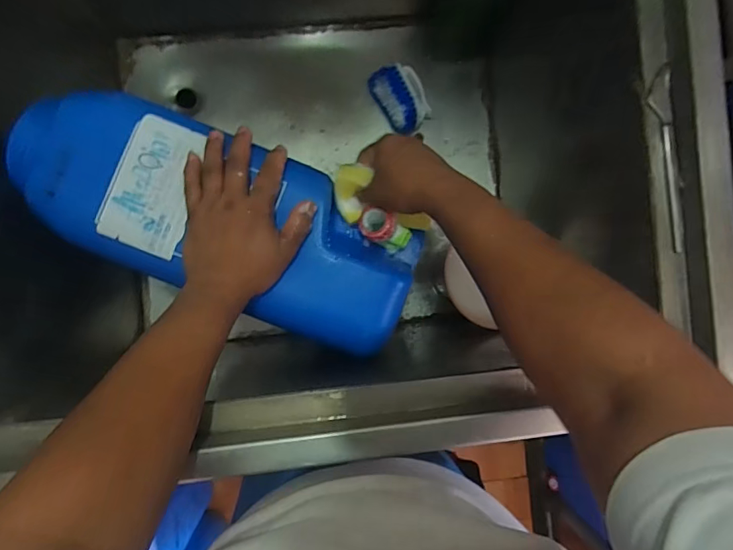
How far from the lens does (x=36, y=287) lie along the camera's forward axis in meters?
0.490

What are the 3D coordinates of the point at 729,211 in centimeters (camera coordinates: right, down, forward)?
(30.1, -5.3, 38.3)

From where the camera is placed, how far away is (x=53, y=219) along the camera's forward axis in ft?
1.443

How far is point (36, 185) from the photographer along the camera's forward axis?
0.438 meters

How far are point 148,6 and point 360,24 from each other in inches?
20.33

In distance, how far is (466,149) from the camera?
788 mm

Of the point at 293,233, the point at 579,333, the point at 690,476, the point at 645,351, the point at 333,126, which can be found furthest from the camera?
the point at 333,126

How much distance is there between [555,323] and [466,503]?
5.95 inches

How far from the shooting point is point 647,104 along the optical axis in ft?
1.343

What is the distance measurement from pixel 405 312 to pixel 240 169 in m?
0.432

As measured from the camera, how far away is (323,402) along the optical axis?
0.395 metres

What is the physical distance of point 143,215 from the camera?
44.2 centimetres

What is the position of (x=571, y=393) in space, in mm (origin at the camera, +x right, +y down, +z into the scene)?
(122, 70, 274)

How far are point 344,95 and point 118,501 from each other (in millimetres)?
668

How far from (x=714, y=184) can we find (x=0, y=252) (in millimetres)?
636

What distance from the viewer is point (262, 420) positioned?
1.286 feet

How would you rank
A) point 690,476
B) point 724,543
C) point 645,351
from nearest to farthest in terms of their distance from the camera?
1. point 724,543
2. point 690,476
3. point 645,351

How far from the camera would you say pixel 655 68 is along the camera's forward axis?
1.338 feet

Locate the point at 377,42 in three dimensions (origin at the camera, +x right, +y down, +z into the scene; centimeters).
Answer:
(1.8, -38.1, 75.3)

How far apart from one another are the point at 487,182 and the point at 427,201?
44.4cm

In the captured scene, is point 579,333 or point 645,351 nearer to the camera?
point 645,351

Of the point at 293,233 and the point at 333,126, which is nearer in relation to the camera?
the point at 293,233
